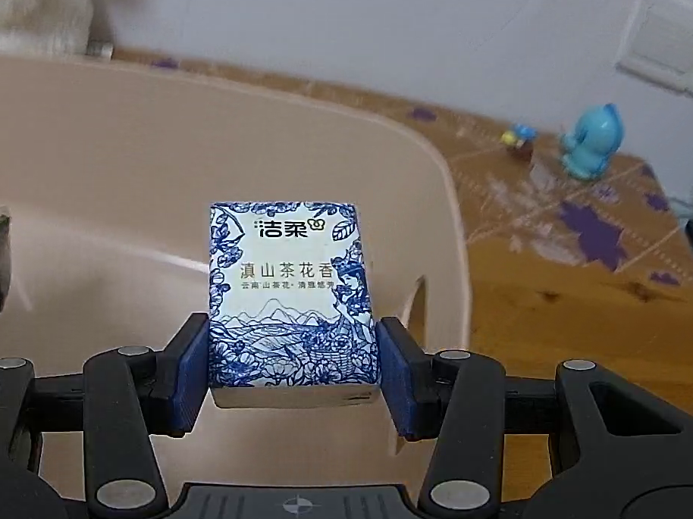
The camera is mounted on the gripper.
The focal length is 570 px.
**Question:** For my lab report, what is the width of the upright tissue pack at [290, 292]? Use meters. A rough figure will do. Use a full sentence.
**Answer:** The true width of the upright tissue pack at [290, 292] is 0.04 meters.

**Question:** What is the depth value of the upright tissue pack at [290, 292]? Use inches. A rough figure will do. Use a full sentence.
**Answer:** The distance from the camera to the upright tissue pack at [290, 292] is 6 inches.

